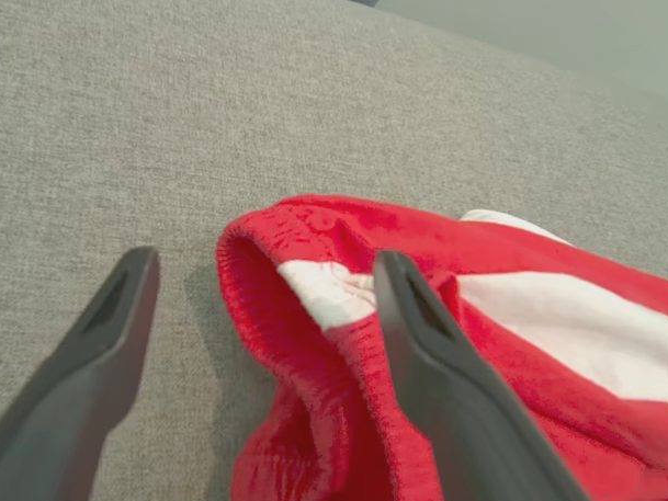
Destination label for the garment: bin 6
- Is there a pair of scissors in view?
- No, there are no scissors in view.
- How far is it from the spot at (255, 330) over to the spot at (623, 178)? (in inches)
- Approximately 10.7 in.
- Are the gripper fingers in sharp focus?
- No, the gripper fingers look blurry.
- How far away from the viewer does the spot at (255, 330) sit? (in inches)
- Approximately 5.4 in.
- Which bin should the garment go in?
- Bin 6
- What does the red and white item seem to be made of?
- Soft fabric
- Not the pixel distance, the real one: how far is the spot at (534, 68) from the spot at (213, 494)? (in inches)
- Approximately 12.9 in.
